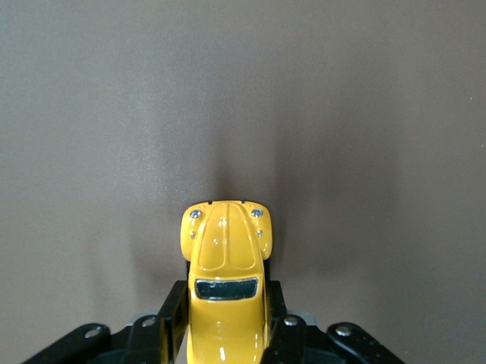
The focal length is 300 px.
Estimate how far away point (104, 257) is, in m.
0.164
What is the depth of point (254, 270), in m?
0.138
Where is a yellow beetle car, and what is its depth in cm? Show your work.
Pixel: (225, 234)
Opposite edges: (188, 282), (264, 282)
Apparent span = 264 - 188 = 76 px
Real span ≈ 3.5 cm
Depth = focal length × real span / apparent span = 300 × 3.5 / 76 = 13.8 cm
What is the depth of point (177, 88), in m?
0.156
